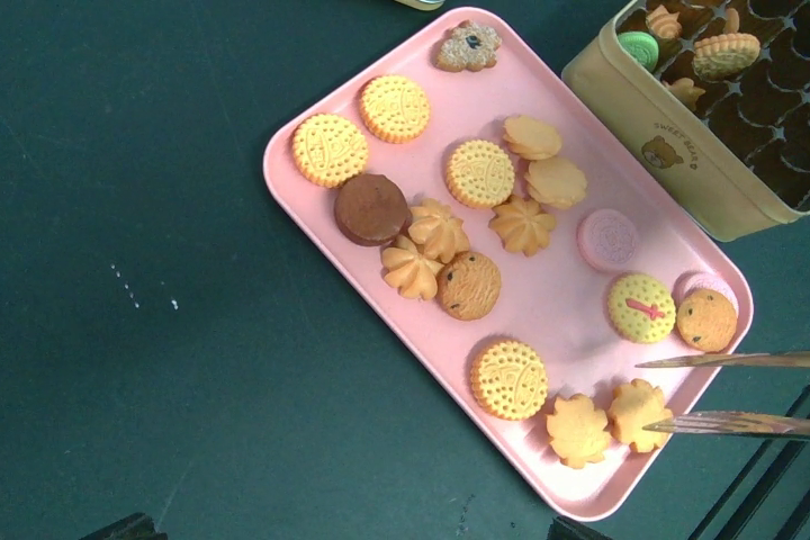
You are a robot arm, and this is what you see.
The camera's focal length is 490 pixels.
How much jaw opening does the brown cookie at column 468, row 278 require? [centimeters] ~4.3 cm
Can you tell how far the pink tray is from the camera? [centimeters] ~31.8 cm
